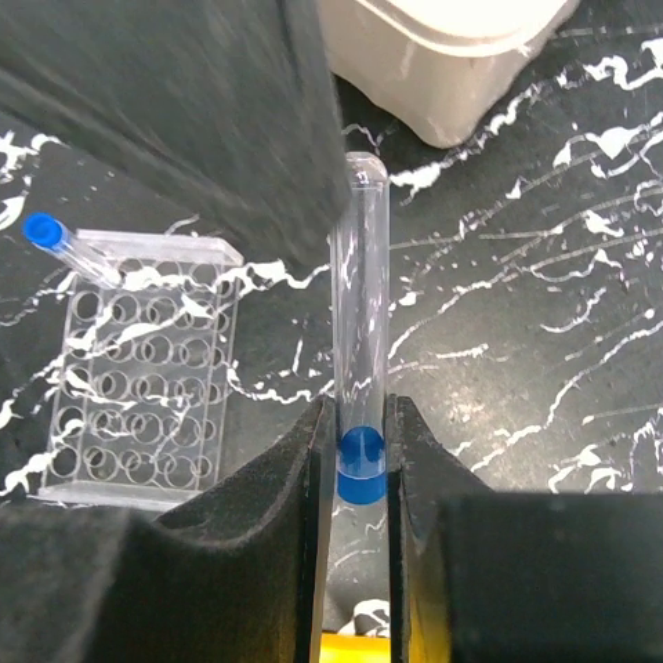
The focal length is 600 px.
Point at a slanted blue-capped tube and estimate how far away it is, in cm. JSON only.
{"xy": [359, 241], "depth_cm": 13.2}
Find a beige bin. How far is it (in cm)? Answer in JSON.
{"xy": [453, 42], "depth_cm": 18.7}
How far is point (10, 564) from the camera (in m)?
0.031
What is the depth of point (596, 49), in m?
0.336
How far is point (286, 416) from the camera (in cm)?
31.6
